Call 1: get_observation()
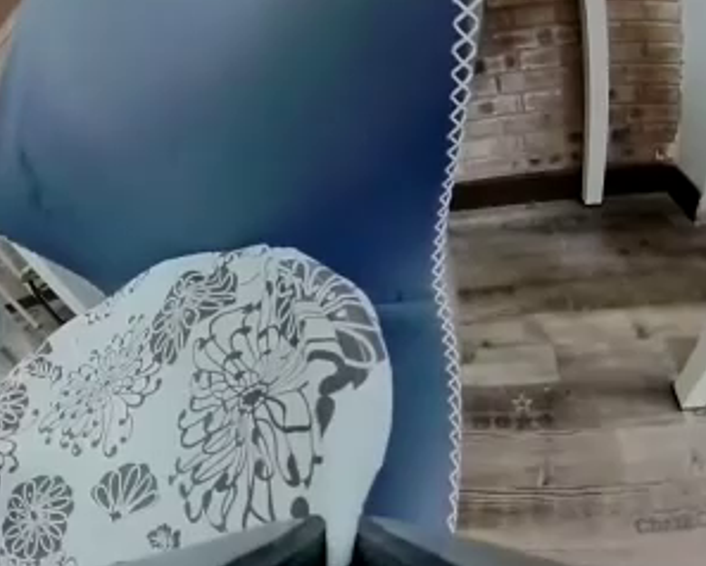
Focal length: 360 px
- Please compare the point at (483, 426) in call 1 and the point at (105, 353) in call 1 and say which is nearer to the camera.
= point at (105, 353) in call 1
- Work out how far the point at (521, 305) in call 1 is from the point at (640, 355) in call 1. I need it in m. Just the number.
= 0.396
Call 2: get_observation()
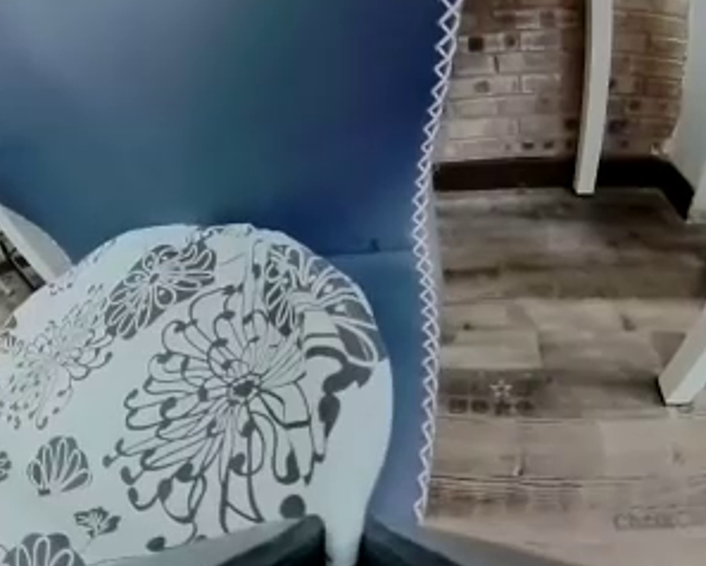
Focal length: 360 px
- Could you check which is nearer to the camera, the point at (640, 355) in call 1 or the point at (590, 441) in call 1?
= point at (590, 441) in call 1
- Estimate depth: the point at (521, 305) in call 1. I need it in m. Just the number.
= 1.125
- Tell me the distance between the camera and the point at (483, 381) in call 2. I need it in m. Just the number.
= 0.937
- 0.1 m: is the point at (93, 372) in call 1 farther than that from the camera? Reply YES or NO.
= YES
